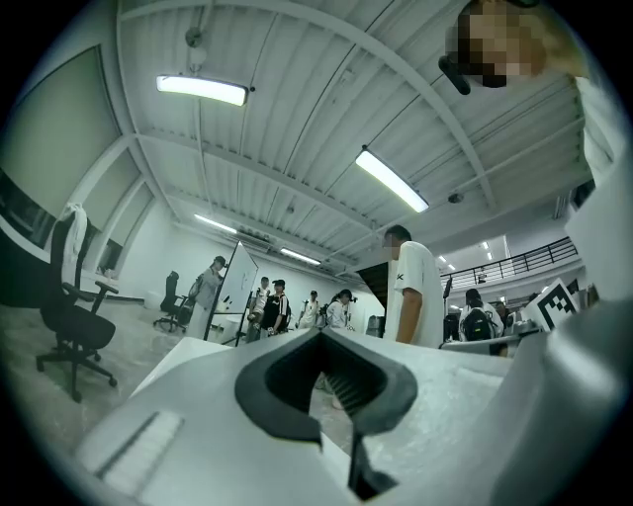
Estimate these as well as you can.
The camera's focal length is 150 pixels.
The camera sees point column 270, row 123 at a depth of 1.34 m.
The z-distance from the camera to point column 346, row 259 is 4.21 m.
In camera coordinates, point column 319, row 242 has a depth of 3.78 m.
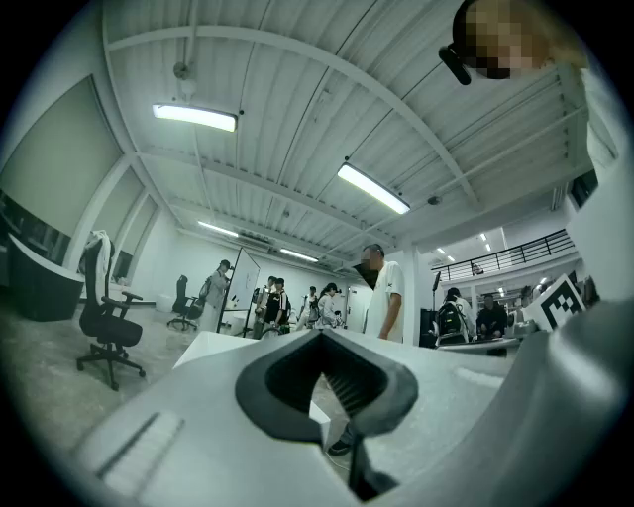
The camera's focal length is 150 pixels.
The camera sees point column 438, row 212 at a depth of 2.16 m.
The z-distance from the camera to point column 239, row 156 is 1.78 m.
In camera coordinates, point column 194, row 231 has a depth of 3.76 m.
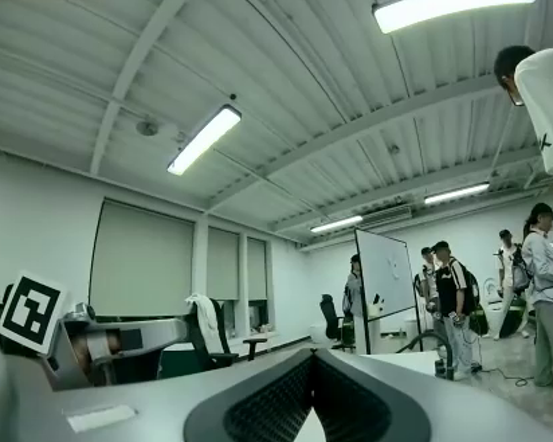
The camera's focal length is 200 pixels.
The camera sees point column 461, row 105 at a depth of 1.51 m.
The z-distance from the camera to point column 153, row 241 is 3.12 m.
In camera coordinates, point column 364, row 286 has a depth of 1.56 m.
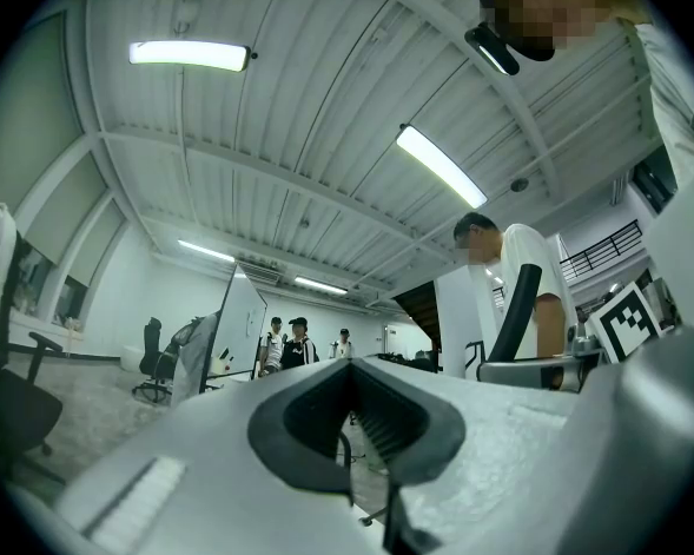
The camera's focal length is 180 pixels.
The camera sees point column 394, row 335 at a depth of 4.59 m.
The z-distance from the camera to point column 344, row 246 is 2.95 m.
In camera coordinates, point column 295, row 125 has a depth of 1.26 m.
